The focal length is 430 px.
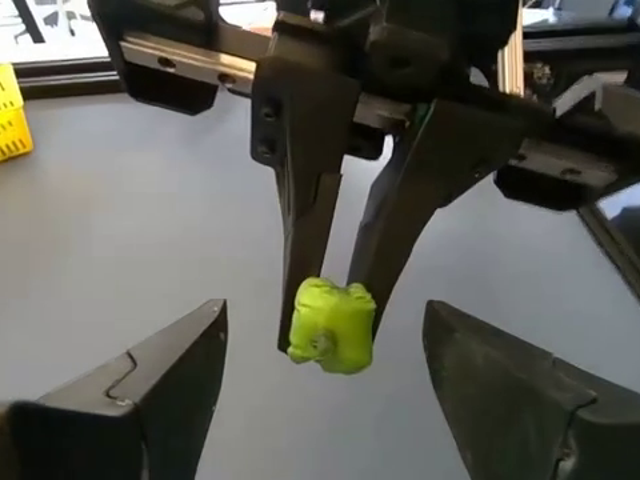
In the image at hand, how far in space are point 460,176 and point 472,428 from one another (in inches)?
2.60

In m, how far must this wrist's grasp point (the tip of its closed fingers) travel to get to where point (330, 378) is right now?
0.188

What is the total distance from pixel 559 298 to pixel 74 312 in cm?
36.5

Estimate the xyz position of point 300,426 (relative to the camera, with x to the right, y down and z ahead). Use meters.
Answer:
(-0.012, 0.114, 0.262)

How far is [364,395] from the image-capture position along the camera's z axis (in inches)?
10.88

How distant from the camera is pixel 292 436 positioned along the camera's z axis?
258 mm

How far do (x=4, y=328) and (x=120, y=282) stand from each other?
90 millimetres

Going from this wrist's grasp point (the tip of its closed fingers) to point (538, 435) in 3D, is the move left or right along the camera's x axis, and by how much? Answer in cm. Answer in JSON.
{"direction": "right", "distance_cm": 3.1}

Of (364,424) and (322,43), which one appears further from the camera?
(364,424)

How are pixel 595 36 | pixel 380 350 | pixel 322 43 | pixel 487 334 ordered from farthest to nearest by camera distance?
pixel 595 36
pixel 380 350
pixel 322 43
pixel 487 334

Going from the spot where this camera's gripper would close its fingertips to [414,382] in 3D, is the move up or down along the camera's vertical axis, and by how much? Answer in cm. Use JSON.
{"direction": "down", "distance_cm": 7.2}

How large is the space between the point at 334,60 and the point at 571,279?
0.304 metres

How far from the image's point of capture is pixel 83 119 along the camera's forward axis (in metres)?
0.509

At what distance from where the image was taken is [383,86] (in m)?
0.123

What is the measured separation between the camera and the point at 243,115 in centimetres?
50.6

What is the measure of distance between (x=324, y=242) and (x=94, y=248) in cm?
31.5

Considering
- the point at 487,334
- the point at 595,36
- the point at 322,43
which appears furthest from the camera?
the point at 595,36

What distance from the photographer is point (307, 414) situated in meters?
0.267

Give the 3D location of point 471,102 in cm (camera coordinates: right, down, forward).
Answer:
(4.2, -3.9, 12.5)

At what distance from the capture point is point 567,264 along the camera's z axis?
35.0cm

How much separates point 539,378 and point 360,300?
50 mm

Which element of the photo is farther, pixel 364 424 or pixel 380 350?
pixel 380 350

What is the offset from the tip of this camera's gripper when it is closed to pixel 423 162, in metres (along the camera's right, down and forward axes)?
(0.026, -0.041, 0.010)

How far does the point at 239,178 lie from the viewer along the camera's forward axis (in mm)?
426

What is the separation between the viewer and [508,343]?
8.2cm

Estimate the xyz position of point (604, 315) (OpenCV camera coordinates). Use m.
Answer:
(0.201, 0.054, 0.319)

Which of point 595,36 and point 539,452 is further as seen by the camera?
point 595,36
